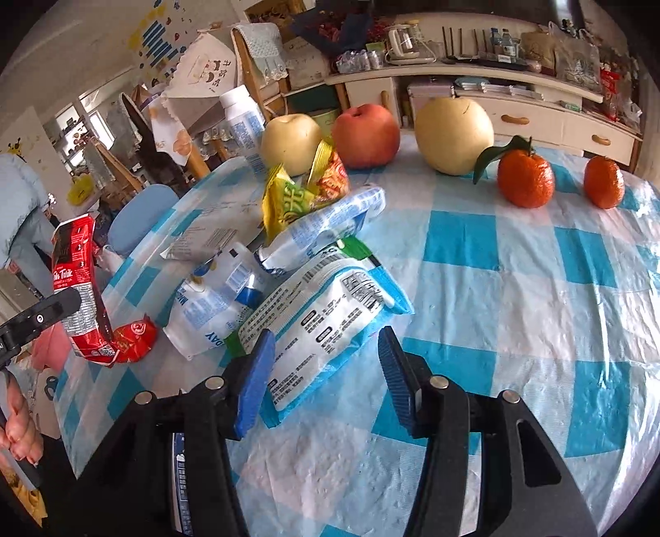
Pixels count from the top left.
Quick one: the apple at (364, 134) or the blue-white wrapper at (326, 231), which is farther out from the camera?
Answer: The apple
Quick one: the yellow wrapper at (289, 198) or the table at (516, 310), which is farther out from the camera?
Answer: The yellow wrapper
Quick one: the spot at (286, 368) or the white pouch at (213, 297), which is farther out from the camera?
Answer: The white pouch at (213, 297)
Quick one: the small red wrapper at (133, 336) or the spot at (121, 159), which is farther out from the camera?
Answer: The spot at (121, 159)
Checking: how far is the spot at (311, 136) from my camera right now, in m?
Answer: 0.261 m
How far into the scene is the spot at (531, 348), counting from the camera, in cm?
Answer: 10.1 cm
